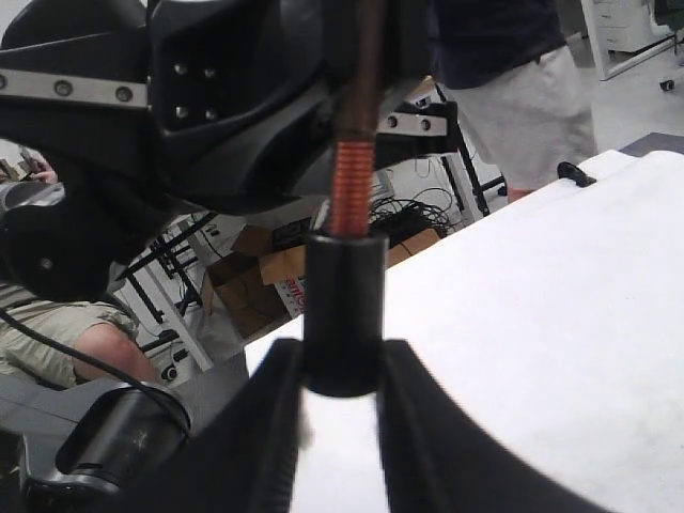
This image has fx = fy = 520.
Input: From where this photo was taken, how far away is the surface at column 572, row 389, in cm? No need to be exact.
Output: 43
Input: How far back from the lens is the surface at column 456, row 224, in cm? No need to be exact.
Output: 223
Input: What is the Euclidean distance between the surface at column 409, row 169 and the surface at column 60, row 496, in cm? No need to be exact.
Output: 291
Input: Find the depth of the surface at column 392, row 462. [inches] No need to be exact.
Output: 4
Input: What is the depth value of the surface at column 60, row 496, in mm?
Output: 310
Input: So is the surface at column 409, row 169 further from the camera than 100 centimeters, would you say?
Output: yes
